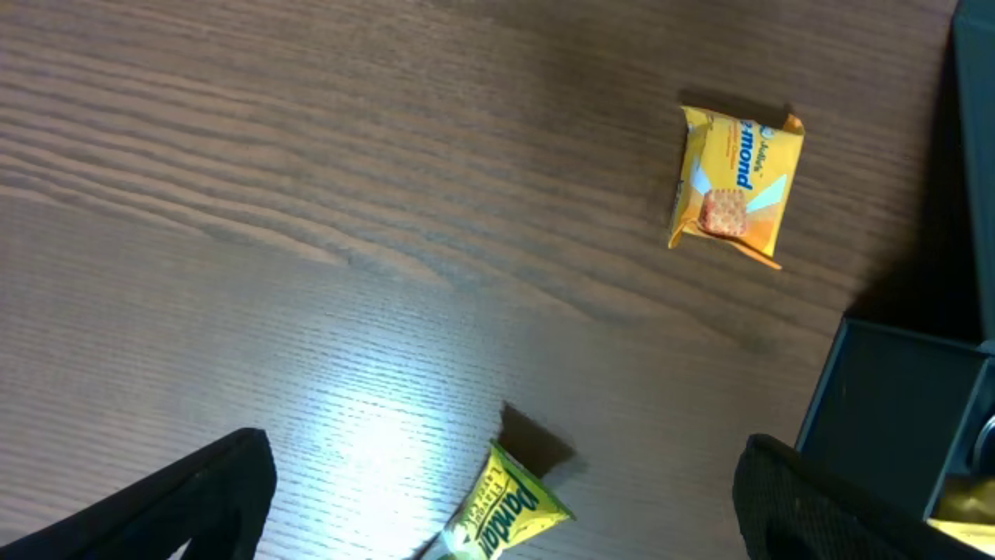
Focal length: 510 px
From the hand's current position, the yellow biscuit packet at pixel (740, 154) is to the right.
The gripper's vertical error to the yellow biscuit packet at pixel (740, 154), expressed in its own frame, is 0.021 m up.
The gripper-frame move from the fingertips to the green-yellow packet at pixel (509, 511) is 0.005 m to the right, 0.140 m down and 0.103 m forward.
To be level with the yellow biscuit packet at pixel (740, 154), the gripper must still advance 0.173 m.
